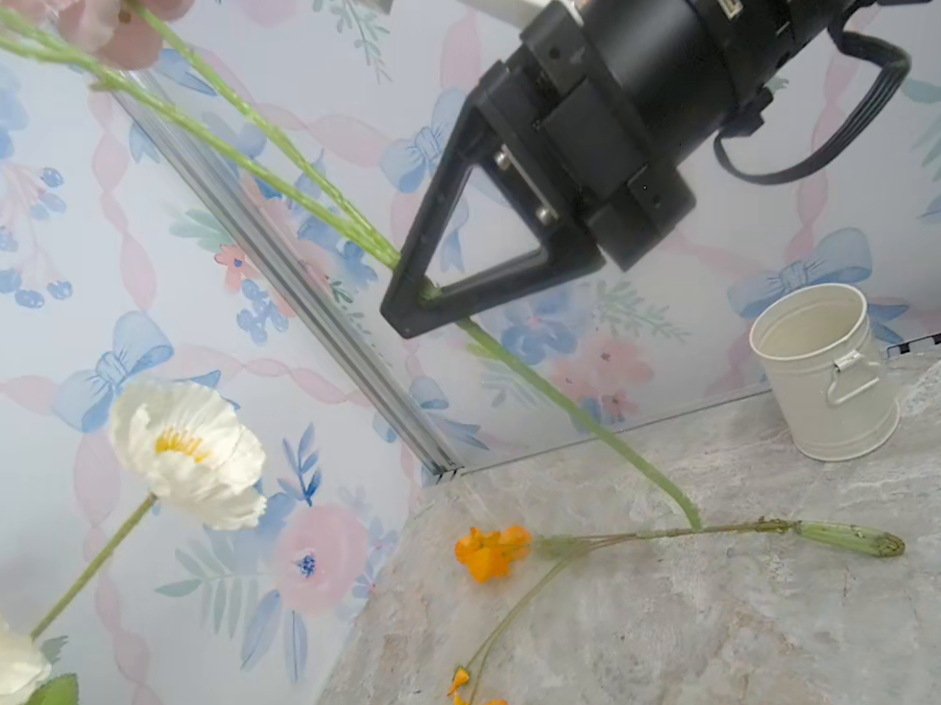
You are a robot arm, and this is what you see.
[INFO] the white bucket @ <815, 379> measured length: 5.7in
[INFO] the white bucket @ <815, 379> z-depth: 20.7in
